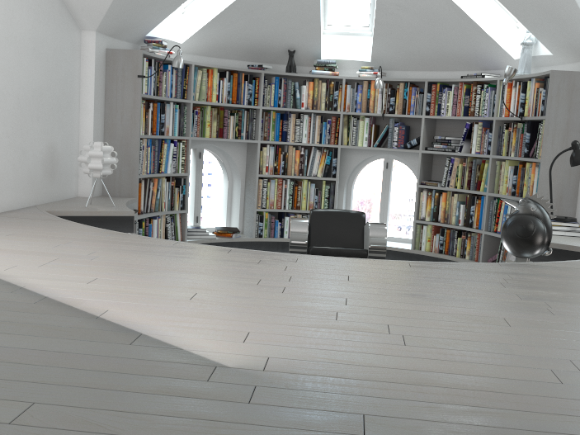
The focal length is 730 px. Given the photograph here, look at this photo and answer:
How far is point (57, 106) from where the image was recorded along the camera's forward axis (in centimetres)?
606

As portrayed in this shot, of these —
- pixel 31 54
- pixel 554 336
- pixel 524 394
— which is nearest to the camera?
pixel 524 394

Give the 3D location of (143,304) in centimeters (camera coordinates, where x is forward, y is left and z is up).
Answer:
(275, 56, -33)

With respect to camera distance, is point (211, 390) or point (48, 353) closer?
point (211, 390)

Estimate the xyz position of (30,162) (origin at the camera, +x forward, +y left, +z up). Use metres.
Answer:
(5.63, 2.00, 0.43)

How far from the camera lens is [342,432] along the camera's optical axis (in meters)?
1.67

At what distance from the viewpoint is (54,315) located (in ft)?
8.27

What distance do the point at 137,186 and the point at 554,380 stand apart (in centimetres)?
525

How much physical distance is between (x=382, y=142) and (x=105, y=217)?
3.81 metres

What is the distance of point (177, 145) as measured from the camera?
24.8 ft

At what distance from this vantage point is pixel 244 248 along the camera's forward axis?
8329mm

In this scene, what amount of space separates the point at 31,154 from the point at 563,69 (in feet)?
15.9

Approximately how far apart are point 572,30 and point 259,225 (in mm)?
3882

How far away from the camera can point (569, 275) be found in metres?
4.03

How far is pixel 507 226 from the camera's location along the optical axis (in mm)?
4996

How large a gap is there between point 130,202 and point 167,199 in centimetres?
92

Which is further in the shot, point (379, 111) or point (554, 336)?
point (379, 111)

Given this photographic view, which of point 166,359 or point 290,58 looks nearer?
point 166,359

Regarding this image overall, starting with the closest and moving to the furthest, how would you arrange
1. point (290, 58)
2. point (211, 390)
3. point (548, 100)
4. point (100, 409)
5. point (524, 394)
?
1. point (100, 409)
2. point (211, 390)
3. point (524, 394)
4. point (548, 100)
5. point (290, 58)

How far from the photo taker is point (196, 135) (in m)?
7.80

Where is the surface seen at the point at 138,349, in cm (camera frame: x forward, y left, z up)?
(220, 46, -40)

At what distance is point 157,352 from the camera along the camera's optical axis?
2.19 metres

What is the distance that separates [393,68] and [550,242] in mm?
4019
